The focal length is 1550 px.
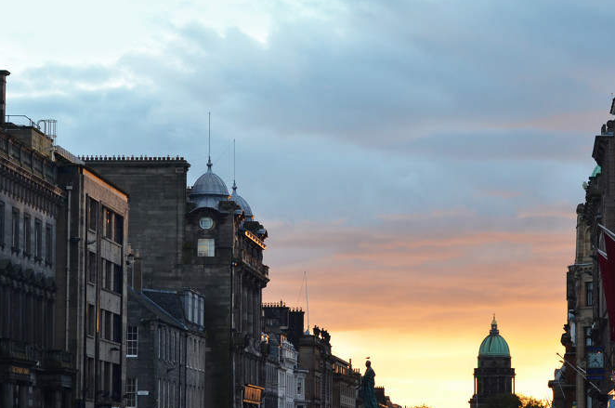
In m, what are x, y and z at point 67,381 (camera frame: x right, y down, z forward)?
(-11.73, 8.67, 75.64)

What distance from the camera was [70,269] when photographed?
79590mm

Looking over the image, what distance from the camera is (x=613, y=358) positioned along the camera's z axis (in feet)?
238

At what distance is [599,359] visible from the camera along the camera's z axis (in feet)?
247

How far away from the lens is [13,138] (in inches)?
2835

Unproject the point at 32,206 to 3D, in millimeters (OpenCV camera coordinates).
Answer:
(-13391, 141, 75566)

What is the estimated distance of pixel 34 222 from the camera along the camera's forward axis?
76048mm

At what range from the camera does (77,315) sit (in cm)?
7984

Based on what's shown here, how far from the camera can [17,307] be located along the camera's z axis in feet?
238

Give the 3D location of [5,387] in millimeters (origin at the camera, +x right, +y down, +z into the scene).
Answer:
(-13225, 8010, 67815)

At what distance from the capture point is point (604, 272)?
40.5 m

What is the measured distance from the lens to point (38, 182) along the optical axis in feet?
249
